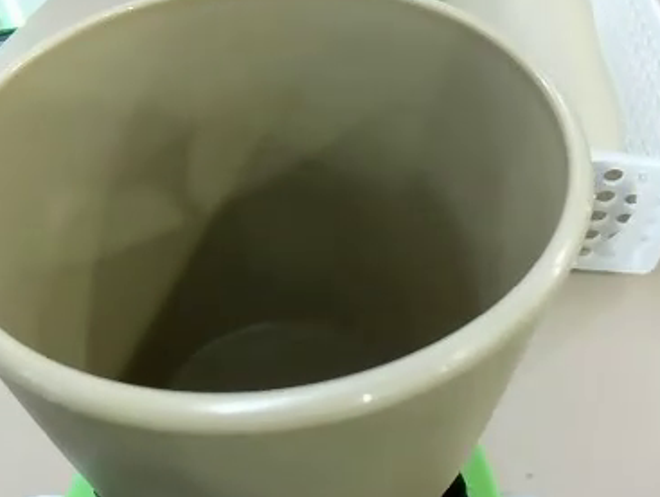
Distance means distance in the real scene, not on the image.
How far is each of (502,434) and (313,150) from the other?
0.14 m

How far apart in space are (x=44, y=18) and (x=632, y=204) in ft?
1.55

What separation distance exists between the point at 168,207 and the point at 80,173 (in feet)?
0.07

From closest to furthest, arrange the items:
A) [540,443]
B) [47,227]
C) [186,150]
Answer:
[47,227], [186,150], [540,443]

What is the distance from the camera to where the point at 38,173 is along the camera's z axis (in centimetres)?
9.9

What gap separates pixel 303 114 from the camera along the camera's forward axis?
4.85 inches

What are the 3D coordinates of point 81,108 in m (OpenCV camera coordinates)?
(-0.042, -0.024, 0.104)

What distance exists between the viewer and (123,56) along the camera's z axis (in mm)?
106

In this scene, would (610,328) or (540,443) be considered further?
(610,328)

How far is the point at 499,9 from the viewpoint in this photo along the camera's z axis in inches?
10.62

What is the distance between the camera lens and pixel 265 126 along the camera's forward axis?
0.12m

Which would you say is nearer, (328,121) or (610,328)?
(328,121)

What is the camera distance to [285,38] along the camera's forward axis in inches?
4.49

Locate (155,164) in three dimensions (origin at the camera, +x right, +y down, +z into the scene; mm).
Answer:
(-33, -16, 121)

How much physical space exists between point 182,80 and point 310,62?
24mm

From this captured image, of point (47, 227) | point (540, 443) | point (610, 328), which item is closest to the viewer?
point (47, 227)

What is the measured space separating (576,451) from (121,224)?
0.575 feet

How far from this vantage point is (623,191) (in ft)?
0.72

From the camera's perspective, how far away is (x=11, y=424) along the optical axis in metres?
0.23

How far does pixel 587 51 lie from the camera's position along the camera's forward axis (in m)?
0.26

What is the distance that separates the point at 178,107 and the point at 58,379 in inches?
2.86

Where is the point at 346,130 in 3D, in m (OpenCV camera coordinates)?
(0.003, -0.022, 0.124)
